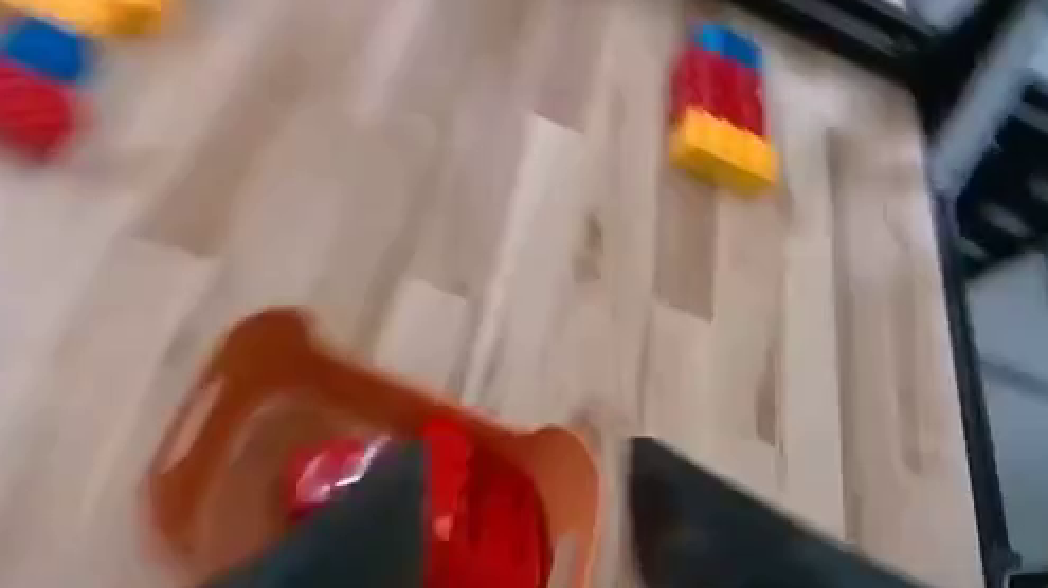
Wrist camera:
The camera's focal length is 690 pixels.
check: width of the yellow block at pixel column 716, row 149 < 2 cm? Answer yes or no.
No.
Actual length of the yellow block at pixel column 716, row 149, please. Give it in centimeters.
Looks like 7.2 cm.
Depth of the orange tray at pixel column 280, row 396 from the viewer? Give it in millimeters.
About 301 mm.
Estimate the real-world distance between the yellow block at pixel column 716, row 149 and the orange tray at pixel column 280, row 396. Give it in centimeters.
About 30.9 cm, straight-line.
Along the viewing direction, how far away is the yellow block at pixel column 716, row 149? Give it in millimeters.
Roughly 431 mm from the viewpoint.
